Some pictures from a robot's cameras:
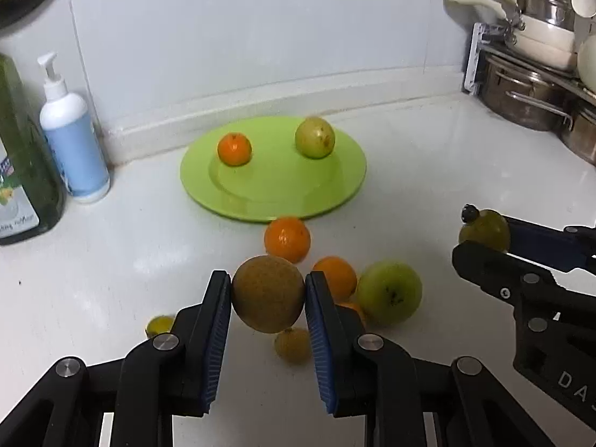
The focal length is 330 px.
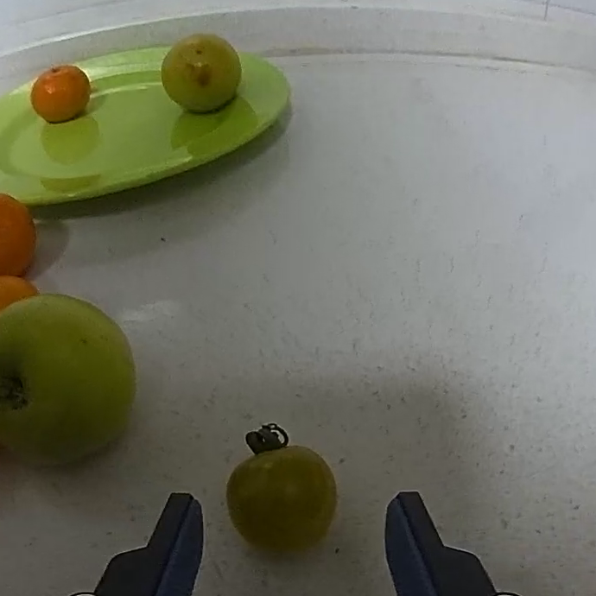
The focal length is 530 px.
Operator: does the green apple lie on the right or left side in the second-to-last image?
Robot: right
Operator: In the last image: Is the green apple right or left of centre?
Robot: left
